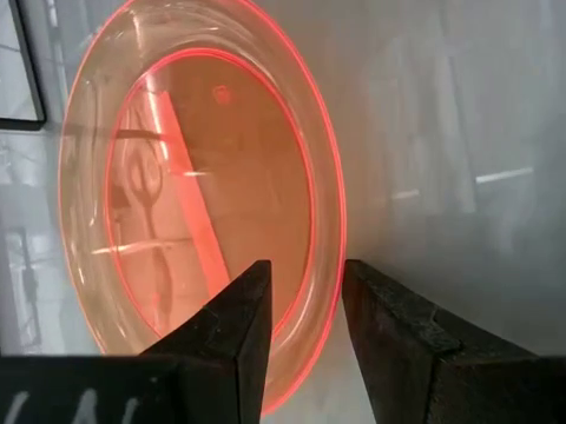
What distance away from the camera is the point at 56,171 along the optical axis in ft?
0.726

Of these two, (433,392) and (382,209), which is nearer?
(433,392)

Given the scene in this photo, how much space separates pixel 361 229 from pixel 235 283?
4.2 centimetres

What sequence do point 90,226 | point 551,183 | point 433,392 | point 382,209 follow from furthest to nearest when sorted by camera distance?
point 90,226
point 382,209
point 551,183
point 433,392

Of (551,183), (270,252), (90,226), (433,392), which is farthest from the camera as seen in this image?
(90,226)

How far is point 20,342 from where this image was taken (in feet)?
0.926

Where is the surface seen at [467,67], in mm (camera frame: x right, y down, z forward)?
(44, -34, 91)

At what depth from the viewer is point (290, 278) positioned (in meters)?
0.124

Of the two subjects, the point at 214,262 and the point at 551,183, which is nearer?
the point at 551,183

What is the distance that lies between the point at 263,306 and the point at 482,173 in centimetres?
6.0

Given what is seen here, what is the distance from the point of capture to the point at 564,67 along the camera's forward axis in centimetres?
8.0

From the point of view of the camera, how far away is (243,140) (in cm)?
13.1

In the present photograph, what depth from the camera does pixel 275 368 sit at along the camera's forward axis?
13.0 centimetres

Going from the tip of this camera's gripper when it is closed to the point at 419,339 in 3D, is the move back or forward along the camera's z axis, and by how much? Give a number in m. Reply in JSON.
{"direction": "back", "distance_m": 0.046}

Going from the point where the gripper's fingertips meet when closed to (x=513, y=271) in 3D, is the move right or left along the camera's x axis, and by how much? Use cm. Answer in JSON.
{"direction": "right", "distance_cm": 4.5}

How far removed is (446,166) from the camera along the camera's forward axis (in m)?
0.095

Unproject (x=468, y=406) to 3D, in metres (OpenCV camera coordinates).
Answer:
(0.025, 0.026, 0.051)

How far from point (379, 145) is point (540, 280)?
0.165 feet

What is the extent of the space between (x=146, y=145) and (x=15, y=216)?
17.0 cm

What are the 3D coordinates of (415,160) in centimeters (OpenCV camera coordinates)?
(3.4, -1.3, 10.0)

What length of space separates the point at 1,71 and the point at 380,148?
0.913 ft

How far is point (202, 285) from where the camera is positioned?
0.150 m

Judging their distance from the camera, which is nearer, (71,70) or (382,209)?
(382,209)

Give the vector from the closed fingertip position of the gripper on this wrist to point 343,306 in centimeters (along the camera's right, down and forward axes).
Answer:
(0.9, 0.7, 0.1)

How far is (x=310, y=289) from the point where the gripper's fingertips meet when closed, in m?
0.012

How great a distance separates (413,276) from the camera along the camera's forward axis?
0.335ft

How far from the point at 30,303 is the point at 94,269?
0.111 m
